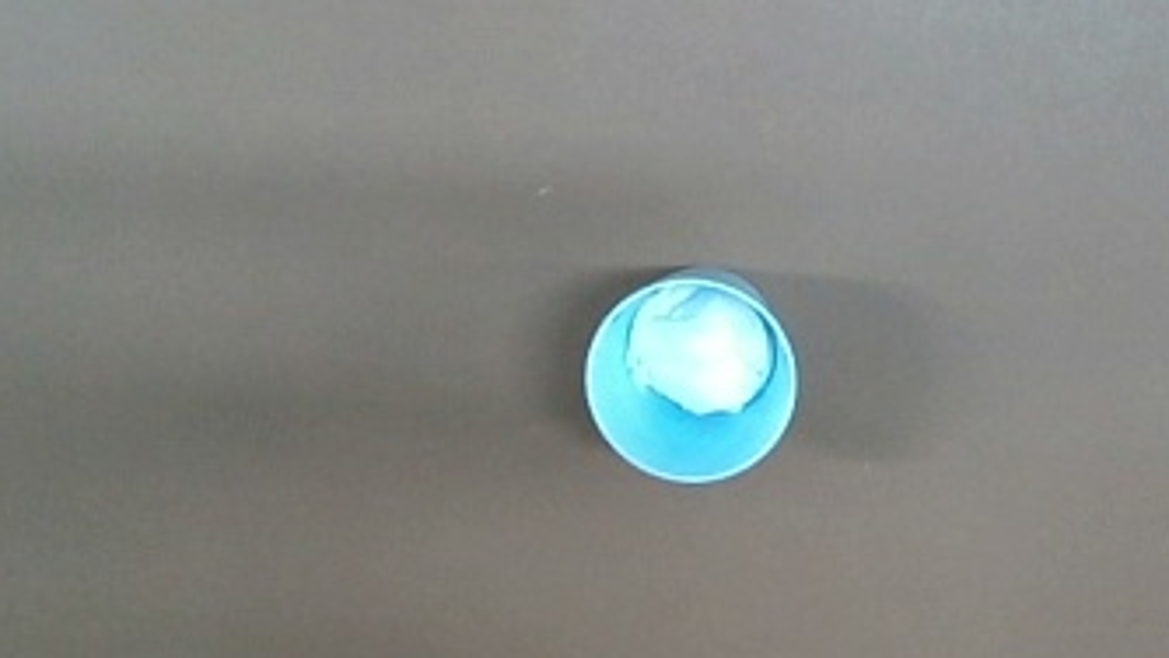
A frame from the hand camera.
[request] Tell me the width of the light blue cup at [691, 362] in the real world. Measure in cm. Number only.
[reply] 8.2
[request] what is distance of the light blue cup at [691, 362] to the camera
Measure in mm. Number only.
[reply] 551
